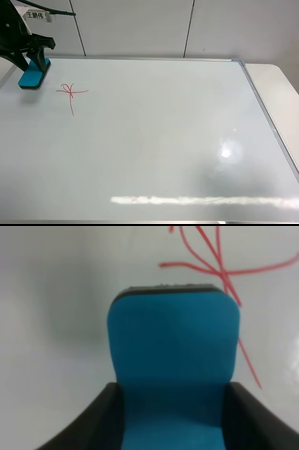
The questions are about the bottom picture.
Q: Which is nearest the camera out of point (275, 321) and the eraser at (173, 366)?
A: The eraser at (173, 366)
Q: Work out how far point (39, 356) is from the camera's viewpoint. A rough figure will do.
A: Approx. 7 inches
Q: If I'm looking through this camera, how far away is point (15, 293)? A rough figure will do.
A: Approx. 6 inches
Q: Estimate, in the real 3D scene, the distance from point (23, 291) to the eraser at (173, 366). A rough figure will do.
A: Approx. 4 inches
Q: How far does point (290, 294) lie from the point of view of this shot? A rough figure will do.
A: Approx. 6 inches
